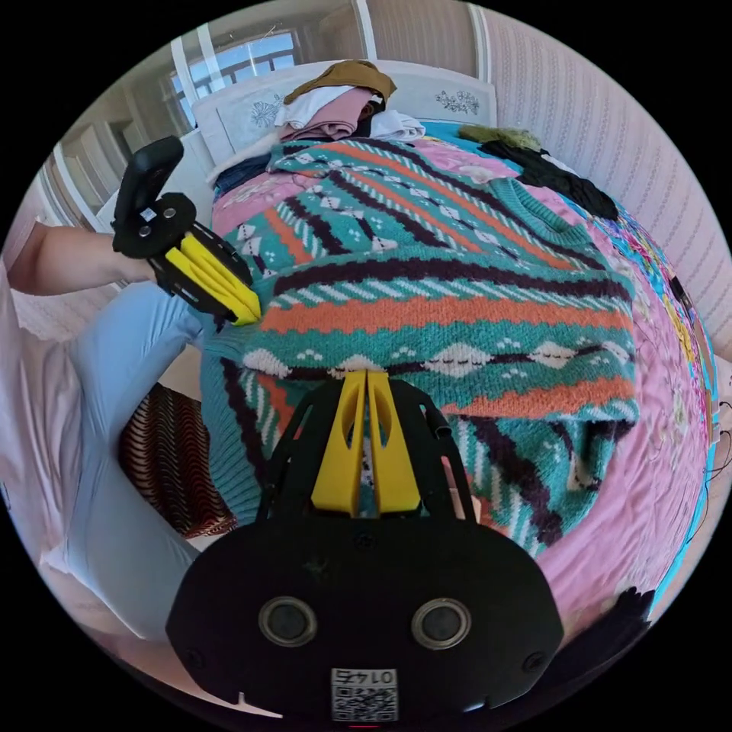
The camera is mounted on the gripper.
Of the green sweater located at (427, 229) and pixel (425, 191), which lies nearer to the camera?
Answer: The green sweater located at (427, 229), I think.
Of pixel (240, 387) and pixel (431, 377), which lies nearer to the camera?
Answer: Pixel (431, 377), I think.
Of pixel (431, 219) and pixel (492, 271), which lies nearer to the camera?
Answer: Pixel (492, 271), I think.
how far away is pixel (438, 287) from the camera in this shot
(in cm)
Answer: Depth: 15 cm.
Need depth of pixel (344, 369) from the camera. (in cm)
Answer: Approximately 14 cm.
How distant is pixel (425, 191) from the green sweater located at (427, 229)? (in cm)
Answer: The distance is about 14 cm.
